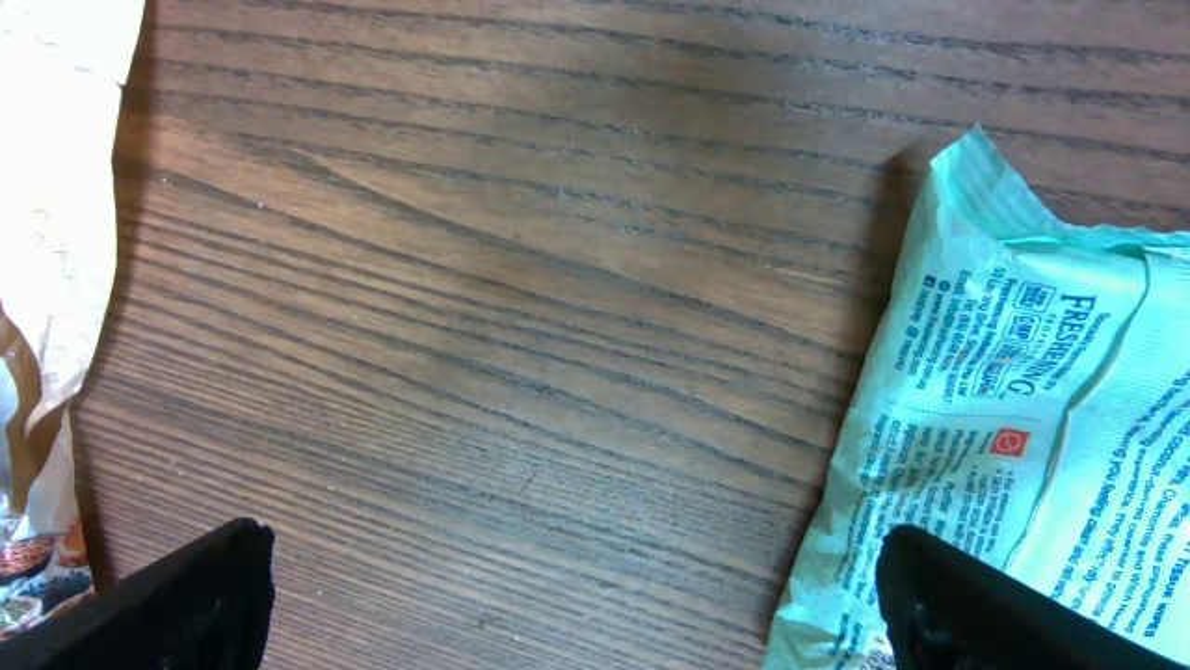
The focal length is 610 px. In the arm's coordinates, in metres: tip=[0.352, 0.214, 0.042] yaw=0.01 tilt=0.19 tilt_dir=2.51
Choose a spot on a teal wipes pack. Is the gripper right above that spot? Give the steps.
Teal wipes pack: pixel (1014, 447)
Going straight down, the gripper lands at: (622, 417)
Gap right in the image ~ 0.069 m
Gap up in the image ~ 0.012 m (as if seen from straight overhead; perspective puts the point's pixel below the landing spot)
Image right, in the arm's axes = (cos(yaw), sin(yaw)) = (cos(0.01), sin(0.01)) = (1.000, 0.010)
Image up, in the arm's axes = (-sin(yaw), cos(yaw)) = (-0.010, 1.000)
Move = gap right * image right + gap up * image up = 0.069 * (1.000, 0.010) + 0.012 * (-0.010, 1.000) = (0.069, 0.013) m
Goal = tip + move = (0.352, 0.214) + (0.069, 0.013) = (0.421, 0.227) m
Length of the move = sqrt(0.069**2 + 0.013**2) = 0.070 m
Lined up (within 0.02 m)? 0.070 >= 0.02, so no
